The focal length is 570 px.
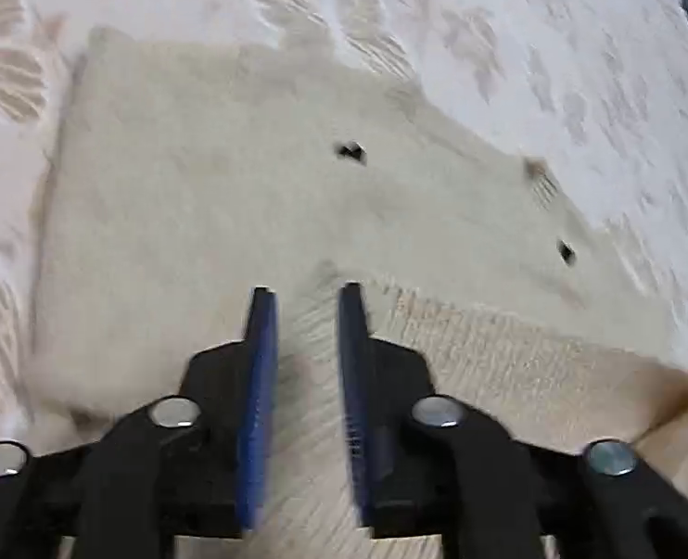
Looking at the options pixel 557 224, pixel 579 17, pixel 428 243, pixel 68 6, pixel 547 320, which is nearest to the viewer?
pixel 68 6

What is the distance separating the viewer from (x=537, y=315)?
0.41m

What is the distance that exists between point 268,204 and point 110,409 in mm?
136

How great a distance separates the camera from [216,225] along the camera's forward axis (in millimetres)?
278

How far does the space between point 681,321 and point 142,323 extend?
610mm

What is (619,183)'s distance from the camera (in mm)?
594

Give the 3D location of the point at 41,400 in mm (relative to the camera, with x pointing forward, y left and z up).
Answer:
(213, 124, -56)

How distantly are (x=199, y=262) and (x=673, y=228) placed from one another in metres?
0.64

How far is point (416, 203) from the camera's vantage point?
370 mm

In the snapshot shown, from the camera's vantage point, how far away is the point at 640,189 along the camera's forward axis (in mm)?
628

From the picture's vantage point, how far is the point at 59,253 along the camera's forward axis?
230mm

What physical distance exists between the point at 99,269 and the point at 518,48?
1.582 ft

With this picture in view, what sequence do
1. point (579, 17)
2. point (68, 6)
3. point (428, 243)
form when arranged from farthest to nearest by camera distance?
point (579, 17), point (428, 243), point (68, 6)

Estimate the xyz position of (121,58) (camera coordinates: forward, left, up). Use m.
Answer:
(0.271, 0.119, 0.114)

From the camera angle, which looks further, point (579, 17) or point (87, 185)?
point (579, 17)

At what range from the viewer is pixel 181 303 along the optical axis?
25.6 cm

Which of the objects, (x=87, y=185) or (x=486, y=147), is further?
(x=486, y=147)

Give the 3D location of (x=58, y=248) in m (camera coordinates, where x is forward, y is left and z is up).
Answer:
(0.229, 0.125, 0.009)

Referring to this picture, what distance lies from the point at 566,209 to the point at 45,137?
420 mm

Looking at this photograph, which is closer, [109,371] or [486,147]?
[109,371]

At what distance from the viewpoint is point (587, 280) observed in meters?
0.47

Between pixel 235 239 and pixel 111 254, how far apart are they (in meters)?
0.06

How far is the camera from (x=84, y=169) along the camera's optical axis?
0.25 meters
